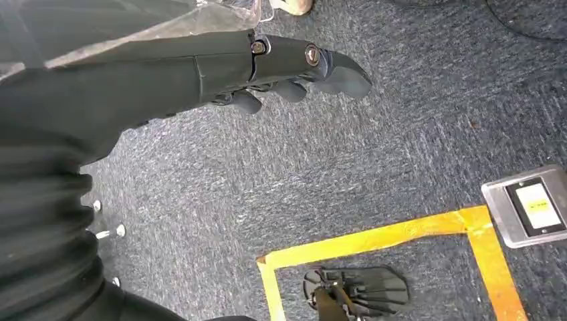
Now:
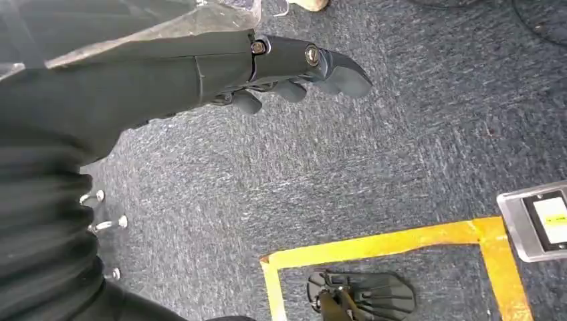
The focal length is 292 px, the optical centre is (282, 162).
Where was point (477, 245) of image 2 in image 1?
[465, 235]
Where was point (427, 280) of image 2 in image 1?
[419, 271]
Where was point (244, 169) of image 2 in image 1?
[237, 172]
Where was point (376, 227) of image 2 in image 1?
[368, 222]
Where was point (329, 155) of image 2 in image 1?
[320, 154]
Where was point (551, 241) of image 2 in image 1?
[534, 227]
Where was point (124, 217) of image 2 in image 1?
[122, 226]
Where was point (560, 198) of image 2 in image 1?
[540, 185]
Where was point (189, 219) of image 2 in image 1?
[186, 224]
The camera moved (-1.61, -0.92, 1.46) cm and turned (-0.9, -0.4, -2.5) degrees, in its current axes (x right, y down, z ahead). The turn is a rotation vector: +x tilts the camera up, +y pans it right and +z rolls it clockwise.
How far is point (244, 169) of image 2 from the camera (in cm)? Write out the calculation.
In image 1: (237, 172)
Lens distortion: small
Without the rotation = (237, 172) rotated by (0.9, 0.4, 2.5) degrees = (239, 165)
Shift in x = 239 - 244 = -5 px, too small to triangulate
Depth ≈ 83.9 cm
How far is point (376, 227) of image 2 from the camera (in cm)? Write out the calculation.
In image 1: (368, 222)
Lens distortion: small
Without the rotation = (368, 222) rotated by (0.9, 0.4, 2.5) degrees = (367, 221)
Shift in x = 367 - 376 = -9 px, too small to triangulate
Depth ≈ 63.7 cm
